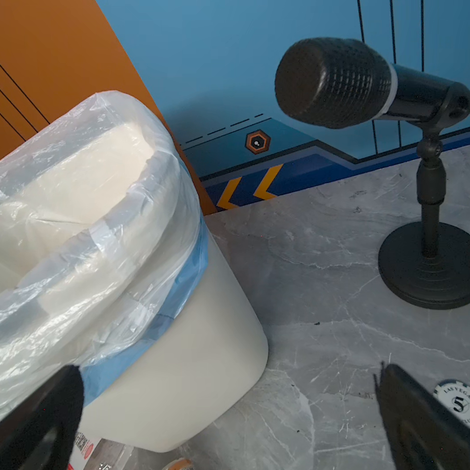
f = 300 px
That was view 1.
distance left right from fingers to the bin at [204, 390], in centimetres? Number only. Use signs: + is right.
-2.2
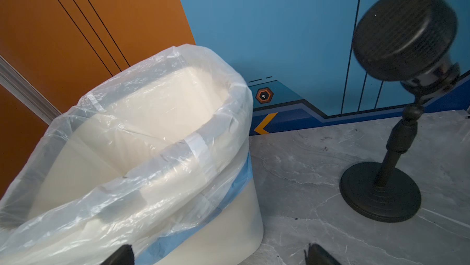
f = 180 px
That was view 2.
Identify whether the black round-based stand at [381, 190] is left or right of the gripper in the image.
right
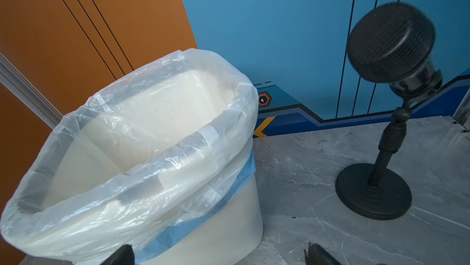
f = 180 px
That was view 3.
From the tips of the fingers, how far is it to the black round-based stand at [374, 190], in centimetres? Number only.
37.6
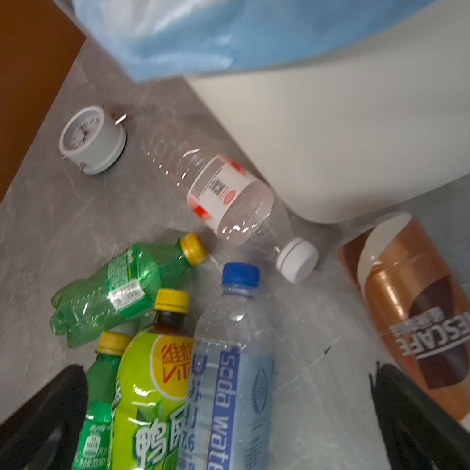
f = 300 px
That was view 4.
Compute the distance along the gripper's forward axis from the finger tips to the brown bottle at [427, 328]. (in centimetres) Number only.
6.1
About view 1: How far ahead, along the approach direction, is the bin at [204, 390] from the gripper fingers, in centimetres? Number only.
13.3
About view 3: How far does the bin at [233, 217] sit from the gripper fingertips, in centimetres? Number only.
14.0
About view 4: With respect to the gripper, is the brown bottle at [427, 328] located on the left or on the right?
right
